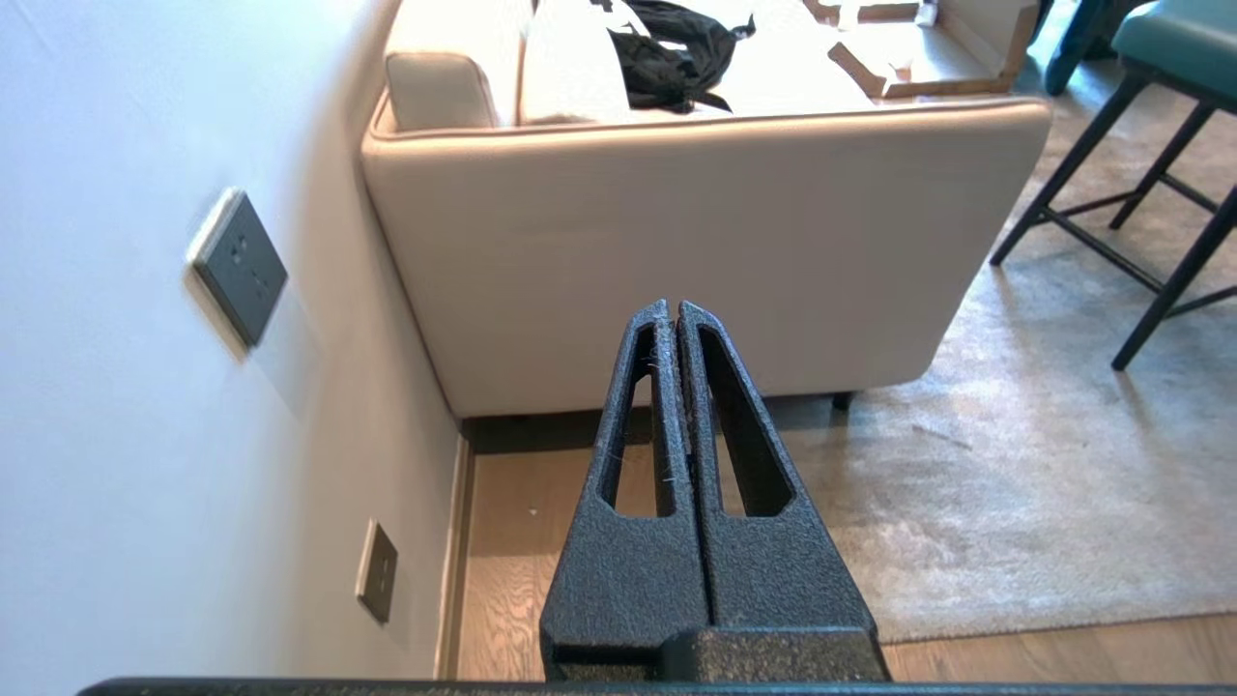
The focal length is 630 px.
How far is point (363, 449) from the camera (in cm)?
69.1
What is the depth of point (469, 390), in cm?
104.1
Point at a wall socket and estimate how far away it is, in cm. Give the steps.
Location: (375, 576)
Edges: (370, 612), (383, 531)
Size in pixels = sqrt((383 - 370)^2 + (612 - 531)^2) = 82 px
Real size: about 8.8 cm
Distance from the camera = focal length * real size / size in pixels = 630 * 8.8 / 82 = 67.6 cm
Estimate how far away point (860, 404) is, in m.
1.287
